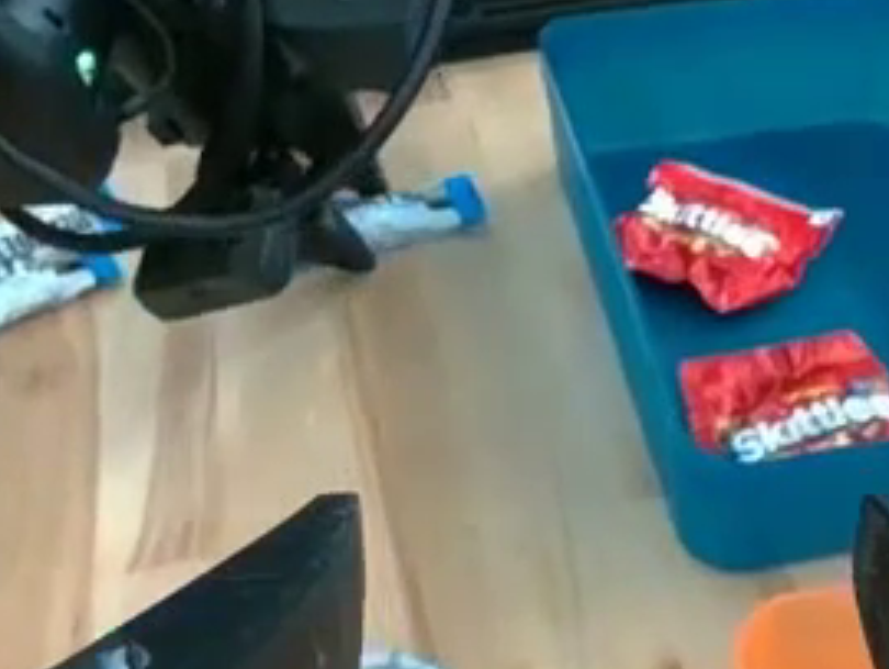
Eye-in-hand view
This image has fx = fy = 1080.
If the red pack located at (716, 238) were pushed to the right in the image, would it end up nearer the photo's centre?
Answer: no
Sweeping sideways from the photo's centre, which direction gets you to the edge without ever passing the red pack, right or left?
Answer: left
